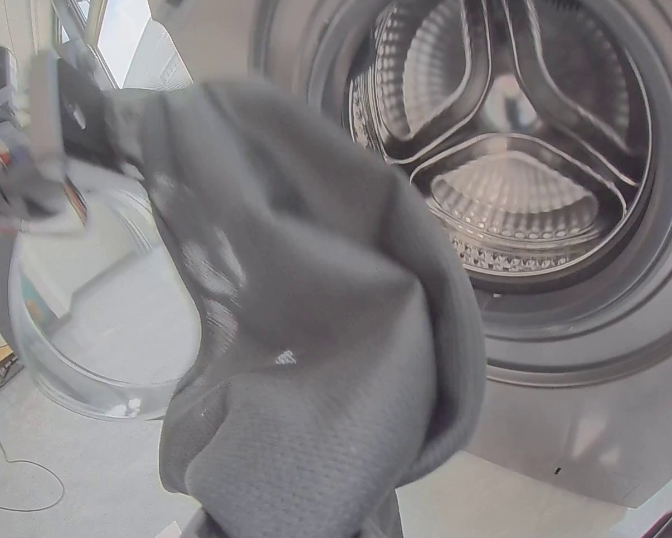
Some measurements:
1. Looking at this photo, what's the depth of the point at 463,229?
About 56.1 cm.
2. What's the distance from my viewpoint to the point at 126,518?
Approximately 41.4 cm.
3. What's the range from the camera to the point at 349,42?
I'd estimate 21.5 cm.
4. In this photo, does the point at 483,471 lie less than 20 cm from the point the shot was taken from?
No.
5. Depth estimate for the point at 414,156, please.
About 55.1 cm.
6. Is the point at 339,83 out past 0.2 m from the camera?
Yes.
